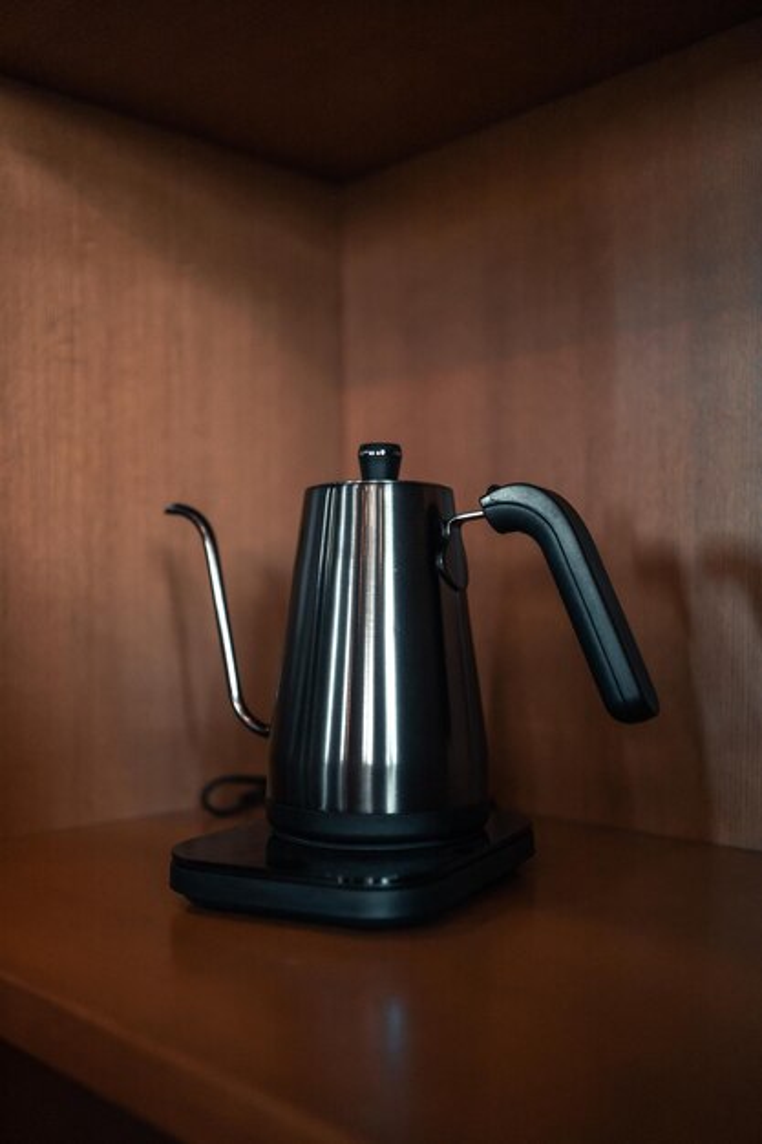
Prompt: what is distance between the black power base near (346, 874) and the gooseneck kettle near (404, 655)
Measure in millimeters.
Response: 130

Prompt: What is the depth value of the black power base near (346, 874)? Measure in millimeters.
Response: 974

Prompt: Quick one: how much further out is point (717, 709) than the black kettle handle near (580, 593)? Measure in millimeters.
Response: 151

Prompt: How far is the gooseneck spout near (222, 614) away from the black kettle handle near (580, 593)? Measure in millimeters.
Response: 250

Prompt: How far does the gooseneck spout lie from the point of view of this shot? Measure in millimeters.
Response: 1117

